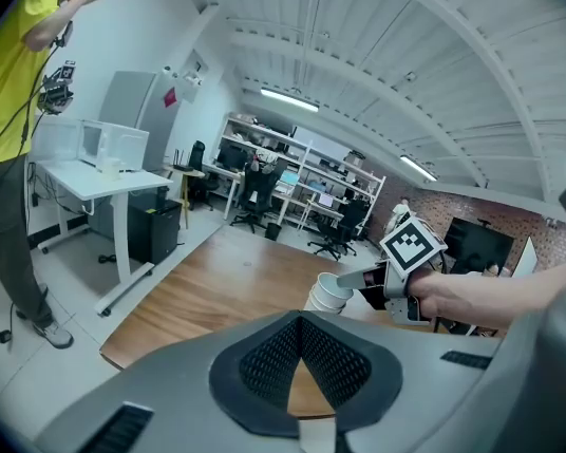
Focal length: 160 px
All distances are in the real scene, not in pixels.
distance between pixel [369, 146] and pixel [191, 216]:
14.0 feet
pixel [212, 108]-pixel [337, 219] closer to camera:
Pixel [212, 108]
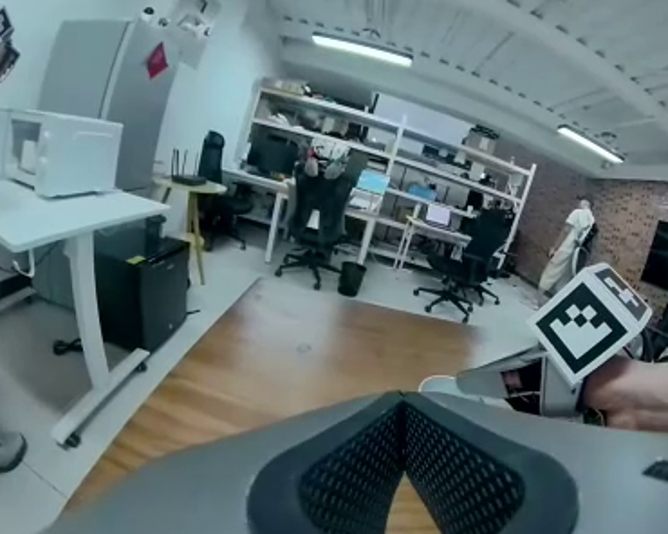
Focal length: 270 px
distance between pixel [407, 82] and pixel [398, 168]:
5.4 feet
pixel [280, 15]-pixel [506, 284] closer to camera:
Pixel [280, 15]
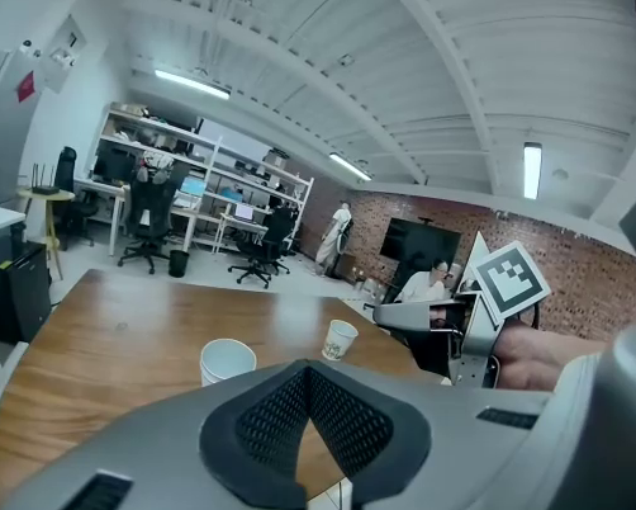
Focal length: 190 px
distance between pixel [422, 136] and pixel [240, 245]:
10.5 feet
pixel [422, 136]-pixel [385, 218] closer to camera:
Pixel [422, 136]
